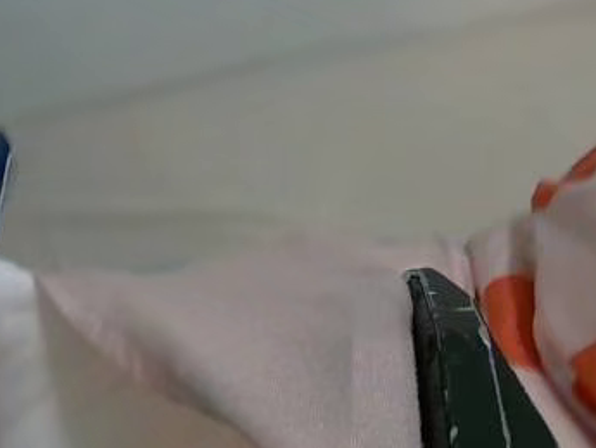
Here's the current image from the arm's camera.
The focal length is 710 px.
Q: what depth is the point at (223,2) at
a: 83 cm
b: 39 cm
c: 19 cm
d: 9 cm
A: a
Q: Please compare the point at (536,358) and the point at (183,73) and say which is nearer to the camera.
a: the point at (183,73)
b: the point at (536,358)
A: b
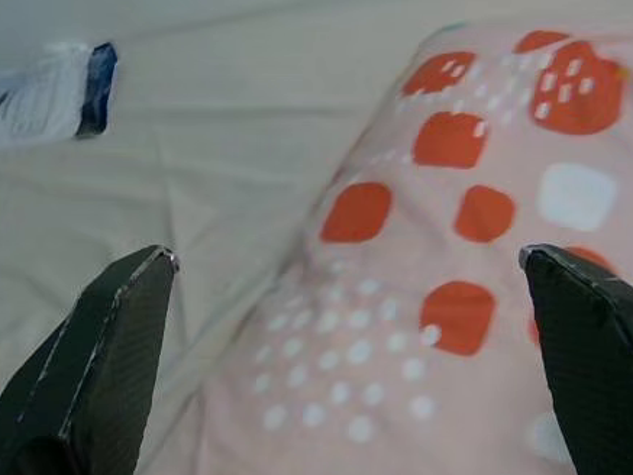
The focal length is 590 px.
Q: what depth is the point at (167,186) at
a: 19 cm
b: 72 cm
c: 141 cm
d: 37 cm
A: b
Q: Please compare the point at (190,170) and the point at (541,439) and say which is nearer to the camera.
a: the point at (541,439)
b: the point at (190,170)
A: a
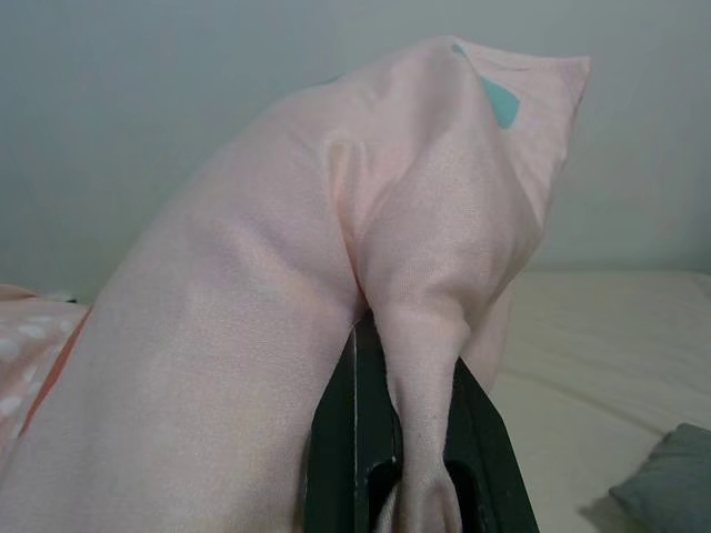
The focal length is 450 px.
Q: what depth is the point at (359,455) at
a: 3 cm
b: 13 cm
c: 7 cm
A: c
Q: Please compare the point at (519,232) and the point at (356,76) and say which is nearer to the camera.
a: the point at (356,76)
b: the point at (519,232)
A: b
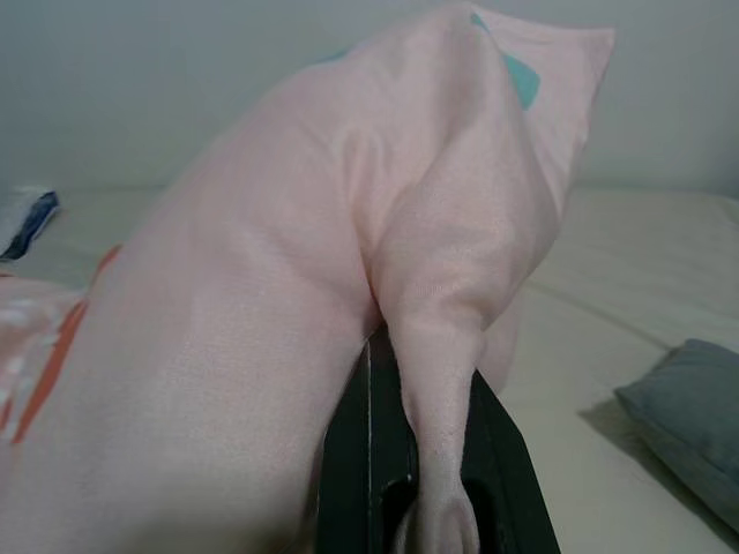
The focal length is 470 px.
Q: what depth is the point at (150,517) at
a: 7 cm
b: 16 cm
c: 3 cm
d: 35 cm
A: a
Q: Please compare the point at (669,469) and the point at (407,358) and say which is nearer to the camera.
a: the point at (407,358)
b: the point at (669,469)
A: a
